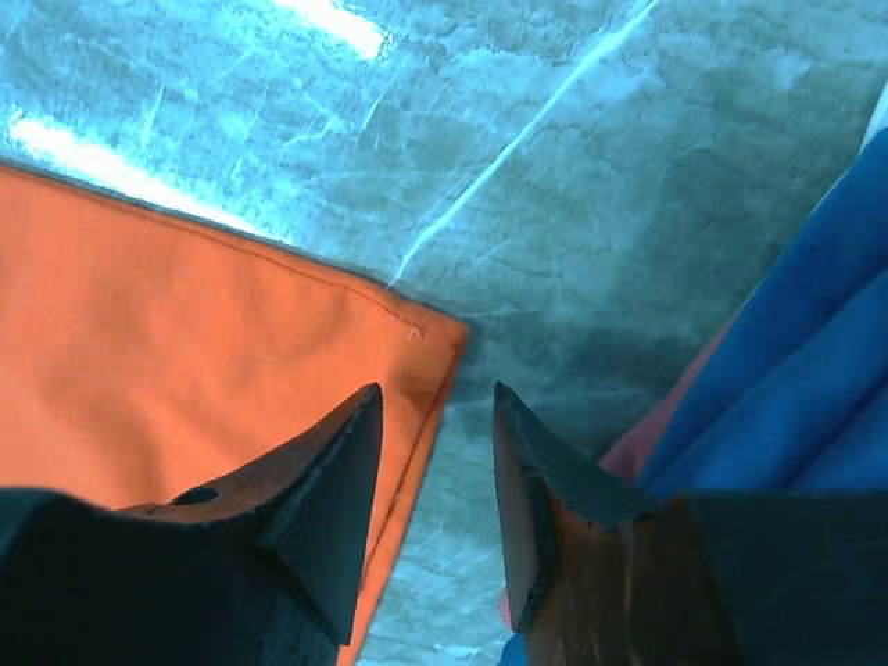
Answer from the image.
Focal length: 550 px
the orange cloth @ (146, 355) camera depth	16.6 centimetres
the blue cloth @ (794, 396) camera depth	9.9 centimetres
